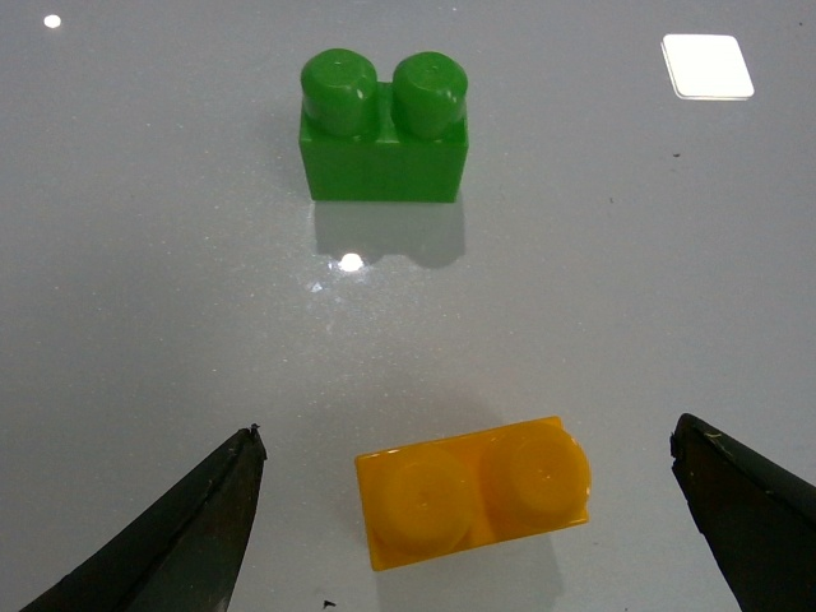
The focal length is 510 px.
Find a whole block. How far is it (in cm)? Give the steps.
Pixel: (474, 491)
Edges: (363, 514), (589, 466)
Apparent span = sqrt((589 - 363)**2 + (514 - 466)**2) = 231 px
True span ~ 6.0 cm
Depth = focal length * true span / apparent span = 510 * 6.0 / 231 = 13.2 cm
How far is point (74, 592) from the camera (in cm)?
6.2
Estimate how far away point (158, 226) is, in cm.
22.0
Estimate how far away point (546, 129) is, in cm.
25.3
